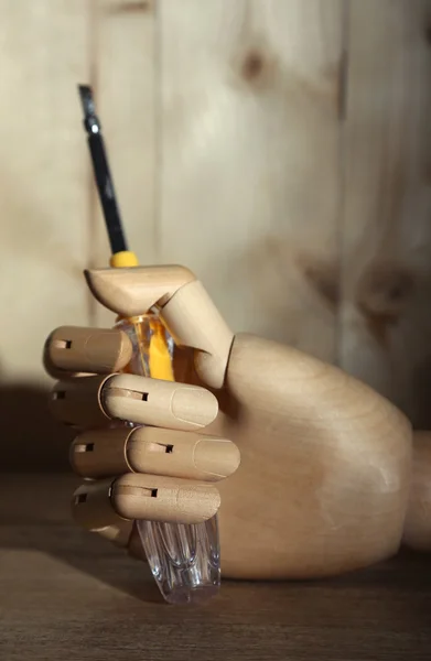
Estimate the wooden mannequin hand @ (275, 429)'s real width, not how big it looks in the image. (in mm) Use a full sentence.
From the image, the width of the wooden mannequin hand @ (275, 429) is estimated at 93 mm.

Pick the larger object: the screwdriver @ (153, 358) or the metal screwdriver tip @ (88, 109). Use a full sentence.
In the comparison of the screwdriver @ (153, 358) and the metal screwdriver tip @ (88, 109), the larger is the screwdriver.

